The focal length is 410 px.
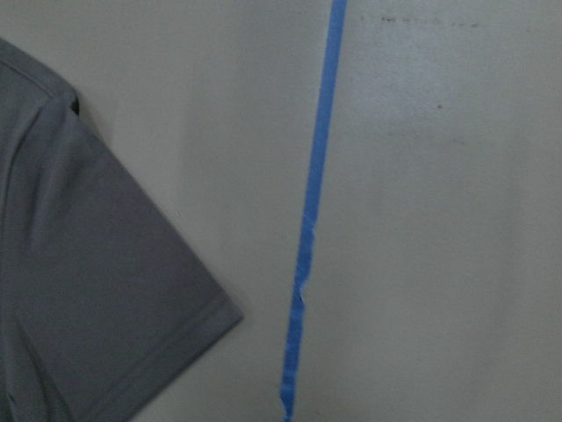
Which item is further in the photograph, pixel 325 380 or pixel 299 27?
pixel 299 27

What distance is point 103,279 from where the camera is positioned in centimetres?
29.0

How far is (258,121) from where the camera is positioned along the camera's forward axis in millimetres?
286

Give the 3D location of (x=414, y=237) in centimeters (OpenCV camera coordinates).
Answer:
(8.6, 1.8, 26.5)

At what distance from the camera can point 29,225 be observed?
0.298 m

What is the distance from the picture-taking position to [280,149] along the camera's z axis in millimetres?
282

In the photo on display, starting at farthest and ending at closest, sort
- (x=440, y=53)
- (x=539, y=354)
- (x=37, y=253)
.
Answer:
(x=37, y=253) → (x=440, y=53) → (x=539, y=354)

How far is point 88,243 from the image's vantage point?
29.3 centimetres

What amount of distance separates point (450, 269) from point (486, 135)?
91 mm

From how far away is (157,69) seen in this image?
29.8cm

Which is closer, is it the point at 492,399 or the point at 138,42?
the point at 492,399

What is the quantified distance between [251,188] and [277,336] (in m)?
0.102

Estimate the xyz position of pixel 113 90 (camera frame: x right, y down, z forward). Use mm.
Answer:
(-124, -88, 300)

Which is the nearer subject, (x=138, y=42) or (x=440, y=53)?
(x=440, y=53)

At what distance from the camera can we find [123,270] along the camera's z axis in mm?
288

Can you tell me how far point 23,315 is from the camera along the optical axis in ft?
0.965

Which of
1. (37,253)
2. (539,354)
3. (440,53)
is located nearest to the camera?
(539,354)

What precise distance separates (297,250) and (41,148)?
0.204 metres

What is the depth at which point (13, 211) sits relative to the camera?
0.301 metres

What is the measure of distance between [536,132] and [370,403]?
20.5cm

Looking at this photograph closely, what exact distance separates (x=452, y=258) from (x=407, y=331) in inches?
2.20

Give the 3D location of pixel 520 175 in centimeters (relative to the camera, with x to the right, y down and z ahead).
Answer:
(15.3, -2.2, 26.1)

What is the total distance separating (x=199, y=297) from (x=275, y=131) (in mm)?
127
